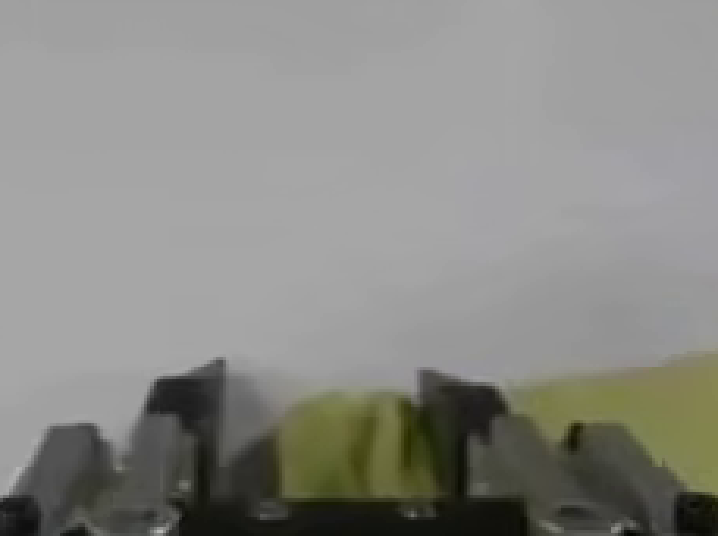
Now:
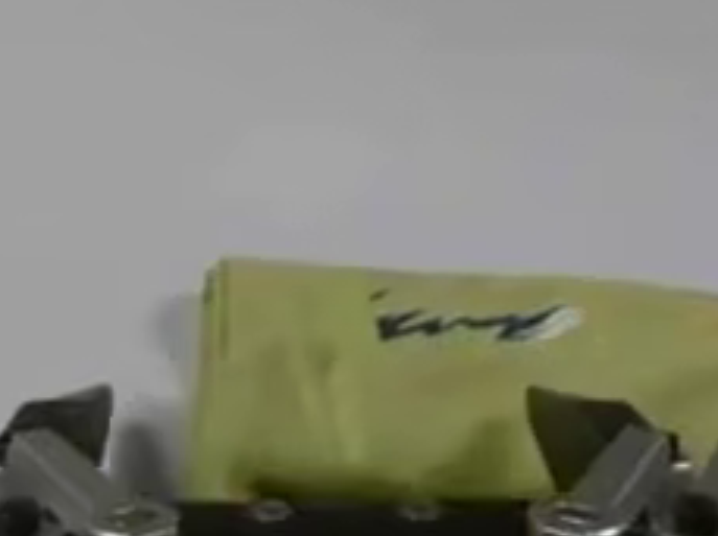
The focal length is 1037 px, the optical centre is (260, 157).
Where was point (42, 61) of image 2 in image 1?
out of view
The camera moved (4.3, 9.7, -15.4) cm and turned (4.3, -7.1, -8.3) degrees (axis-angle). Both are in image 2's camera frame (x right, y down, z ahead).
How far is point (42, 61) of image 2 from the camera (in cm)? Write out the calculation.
Same point in image 1: out of view, so can't triangulate
Estimated depth ≈ 38.7 cm
